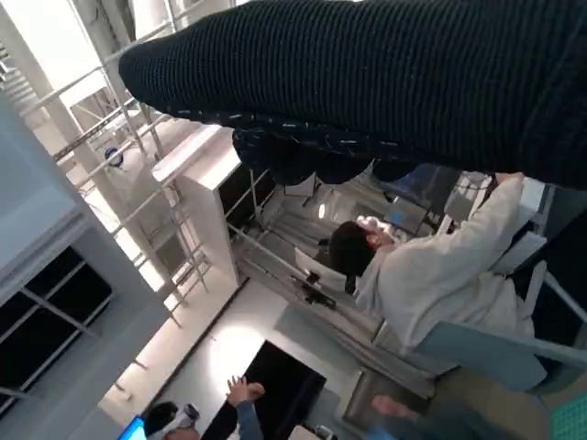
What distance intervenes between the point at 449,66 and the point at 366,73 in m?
0.015

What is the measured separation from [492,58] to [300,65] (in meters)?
0.034

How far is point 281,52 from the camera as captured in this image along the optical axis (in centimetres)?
7.5

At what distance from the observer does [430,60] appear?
6.5 cm

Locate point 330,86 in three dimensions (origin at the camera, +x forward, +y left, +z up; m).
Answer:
(0.073, -0.008, 0.026)

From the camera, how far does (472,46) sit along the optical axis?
0.062m

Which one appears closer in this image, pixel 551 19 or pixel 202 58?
pixel 551 19

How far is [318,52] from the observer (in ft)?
0.236

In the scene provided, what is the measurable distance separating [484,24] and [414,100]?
1.6 centimetres

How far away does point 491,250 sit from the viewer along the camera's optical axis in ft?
3.278

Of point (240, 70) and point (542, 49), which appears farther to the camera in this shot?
point (240, 70)

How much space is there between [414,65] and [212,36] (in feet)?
0.146

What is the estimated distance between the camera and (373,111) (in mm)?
72

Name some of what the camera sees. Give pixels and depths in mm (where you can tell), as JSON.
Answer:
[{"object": "glove", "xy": [385, 74], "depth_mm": 69}, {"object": "seated person", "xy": [431, 266]}]

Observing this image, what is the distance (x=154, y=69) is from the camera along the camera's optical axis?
89 millimetres

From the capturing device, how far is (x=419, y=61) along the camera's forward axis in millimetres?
66

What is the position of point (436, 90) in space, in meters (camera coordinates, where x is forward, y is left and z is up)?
(0.066, -0.026, 0.023)
